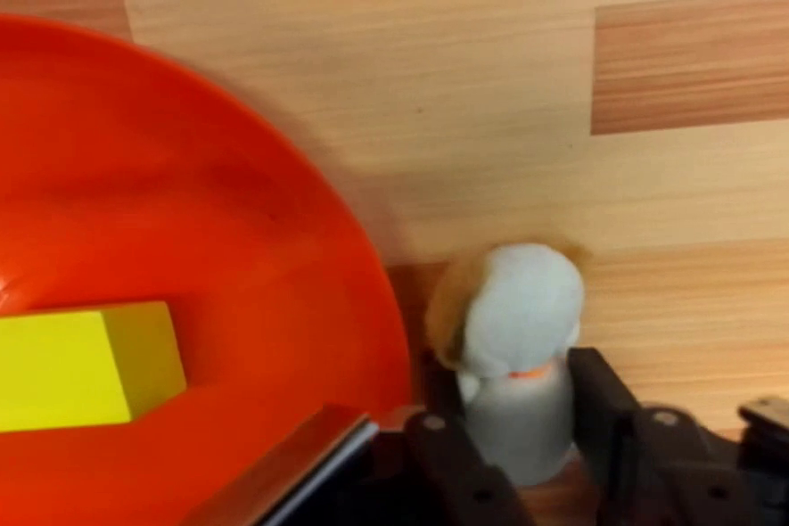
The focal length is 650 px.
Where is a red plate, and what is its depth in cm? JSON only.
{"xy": [61, 179], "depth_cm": 17.2}
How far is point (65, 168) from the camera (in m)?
0.171
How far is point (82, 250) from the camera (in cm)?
18.0
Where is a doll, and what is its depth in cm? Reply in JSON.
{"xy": [505, 304], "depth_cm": 15.6}
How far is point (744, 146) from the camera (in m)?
0.169
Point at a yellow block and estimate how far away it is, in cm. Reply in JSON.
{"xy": [77, 366], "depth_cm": 14.8}
